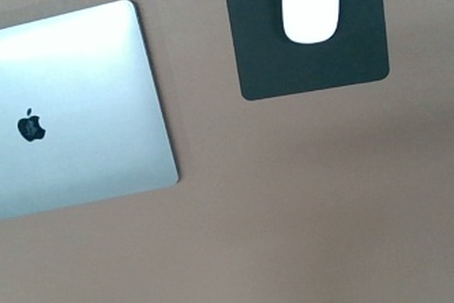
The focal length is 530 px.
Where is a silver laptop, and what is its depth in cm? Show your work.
Location: (29, 118)
Edges: (4, 28), (48, 209)
Span in the image = sqrt((48 - 4)**2 + (209 - 28)**2) = 186 px
Actual span ~ 21.2 cm
Depth = focal length * actual span / span in the image = 530 * 21.2 / 186 = 60.4 cm
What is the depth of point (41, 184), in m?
0.62
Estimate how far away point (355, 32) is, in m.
0.57
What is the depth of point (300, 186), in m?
0.62
